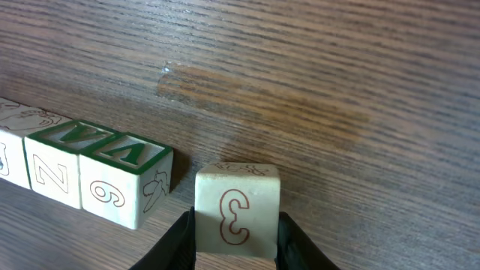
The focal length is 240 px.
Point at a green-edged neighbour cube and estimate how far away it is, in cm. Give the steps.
Position in the image: (55, 145)
Endpoints: (42, 194), (79, 120)
Apparent span = √((79 - 42)² + (194 - 120)²) = 83 px
Physical span ≈ 3.9 cm
Distance from the camera = focal length × physical span / apparent span = 240 × 3.9 / 83 = 11.3 cm
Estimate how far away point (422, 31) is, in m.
0.081
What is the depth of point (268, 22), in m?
0.092
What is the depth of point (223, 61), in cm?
10.1
